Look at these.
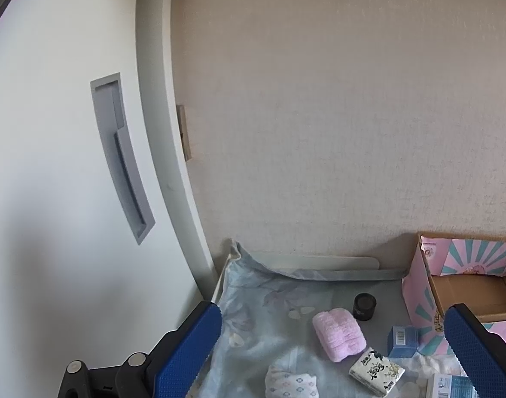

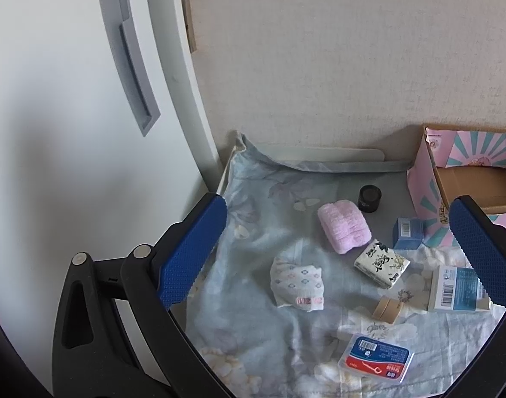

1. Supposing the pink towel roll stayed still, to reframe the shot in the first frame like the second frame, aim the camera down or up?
down
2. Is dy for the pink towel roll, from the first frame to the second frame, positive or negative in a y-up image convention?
positive
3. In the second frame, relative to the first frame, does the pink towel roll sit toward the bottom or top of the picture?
top
